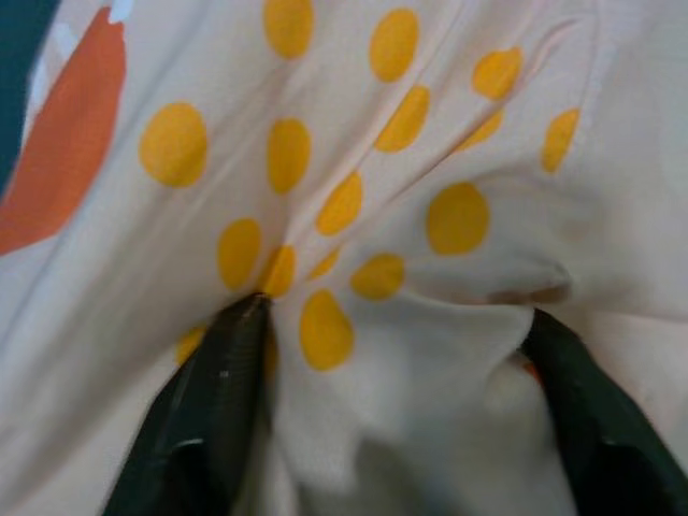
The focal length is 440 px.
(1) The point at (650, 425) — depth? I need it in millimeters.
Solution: around 71 mm
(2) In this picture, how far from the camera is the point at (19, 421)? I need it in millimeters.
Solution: around 75 mm
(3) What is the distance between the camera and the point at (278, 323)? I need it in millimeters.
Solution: around 92 mm
